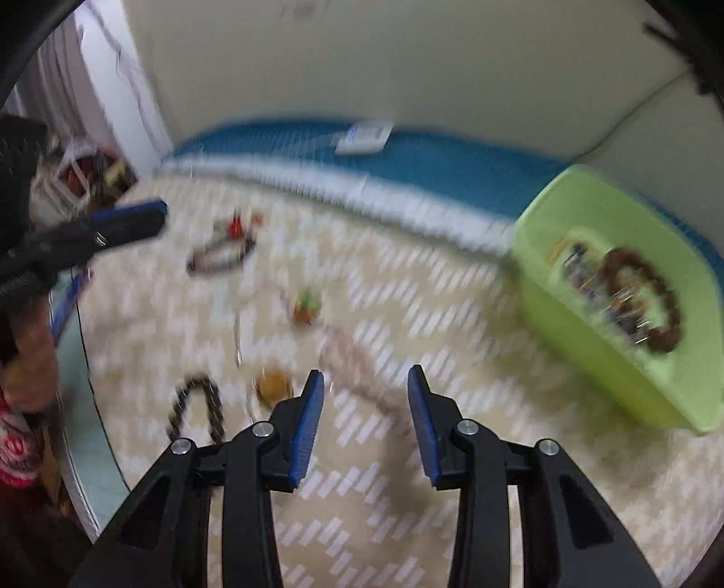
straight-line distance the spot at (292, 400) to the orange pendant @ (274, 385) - 5 cm
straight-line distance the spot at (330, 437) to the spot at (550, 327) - 14 cm
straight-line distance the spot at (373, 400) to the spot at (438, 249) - 11 cm
